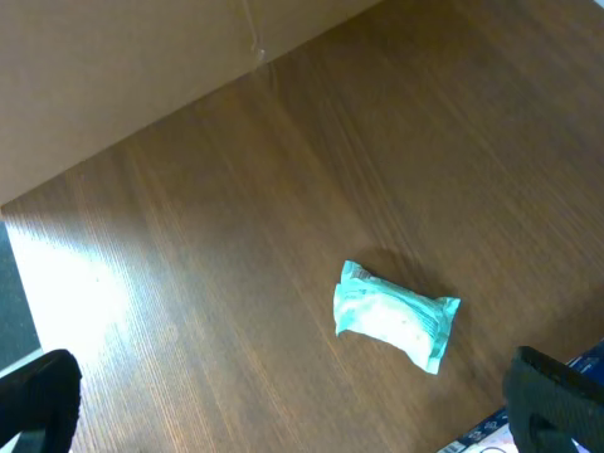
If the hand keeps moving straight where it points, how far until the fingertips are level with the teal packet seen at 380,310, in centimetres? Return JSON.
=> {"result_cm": 24.6}
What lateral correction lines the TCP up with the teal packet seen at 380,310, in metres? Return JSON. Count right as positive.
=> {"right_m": 0.069}
